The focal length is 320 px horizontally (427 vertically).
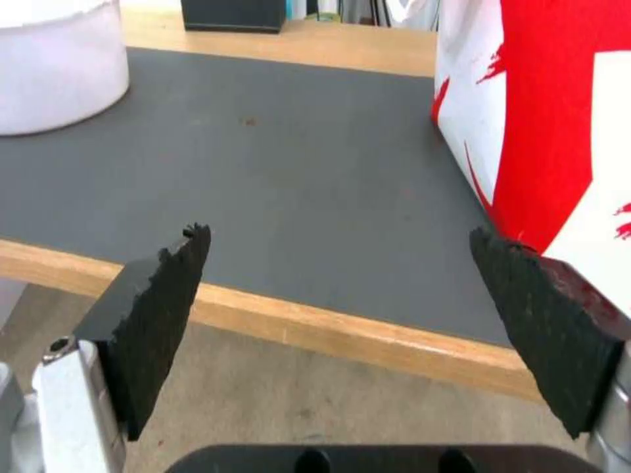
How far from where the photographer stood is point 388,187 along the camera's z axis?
31.9cm

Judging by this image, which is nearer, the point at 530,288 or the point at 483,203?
the point at 530,288

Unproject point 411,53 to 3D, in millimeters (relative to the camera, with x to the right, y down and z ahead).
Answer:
(183, -258, 601)

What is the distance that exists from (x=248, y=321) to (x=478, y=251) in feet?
0.517

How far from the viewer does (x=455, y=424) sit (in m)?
1.003

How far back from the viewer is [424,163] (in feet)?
1.144

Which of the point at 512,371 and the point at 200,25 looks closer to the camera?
the point at 512,371

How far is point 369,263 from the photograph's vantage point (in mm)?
254

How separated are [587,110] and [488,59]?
70mm

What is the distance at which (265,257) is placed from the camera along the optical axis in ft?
0.845

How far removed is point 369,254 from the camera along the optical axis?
0.855ft

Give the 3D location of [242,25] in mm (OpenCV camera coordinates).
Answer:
(-149, -328, 666)

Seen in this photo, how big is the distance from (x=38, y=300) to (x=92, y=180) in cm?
124.9

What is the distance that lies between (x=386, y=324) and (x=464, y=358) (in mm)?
52

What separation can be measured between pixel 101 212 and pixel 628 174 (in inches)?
14.87

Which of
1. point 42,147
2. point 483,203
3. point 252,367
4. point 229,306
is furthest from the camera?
point 252,367

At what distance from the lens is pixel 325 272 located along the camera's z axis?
249mm

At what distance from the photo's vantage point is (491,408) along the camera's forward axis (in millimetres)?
1034

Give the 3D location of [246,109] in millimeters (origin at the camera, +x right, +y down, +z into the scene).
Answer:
(-90, -126, 426)

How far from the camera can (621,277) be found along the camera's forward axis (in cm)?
18.4

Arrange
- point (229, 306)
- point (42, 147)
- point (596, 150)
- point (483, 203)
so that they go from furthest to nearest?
point (42, 147)
point (483, 203)
point (229, 306)
point (596, 150)

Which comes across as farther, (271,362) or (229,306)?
(271,362)

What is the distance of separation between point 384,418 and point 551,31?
98.6cm
